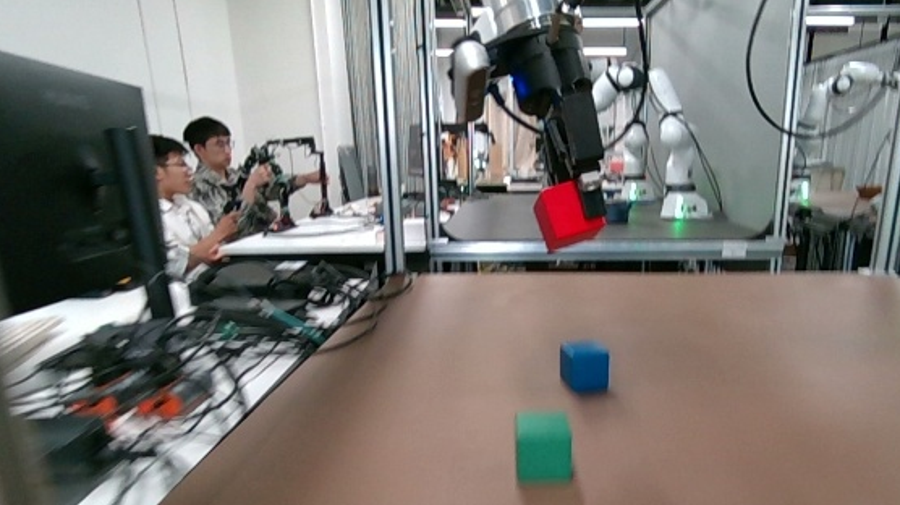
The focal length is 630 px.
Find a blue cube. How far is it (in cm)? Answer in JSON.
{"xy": [583, 368], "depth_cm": 79.3}
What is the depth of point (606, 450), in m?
0.641
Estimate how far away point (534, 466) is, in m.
0.577
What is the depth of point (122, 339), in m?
0.847
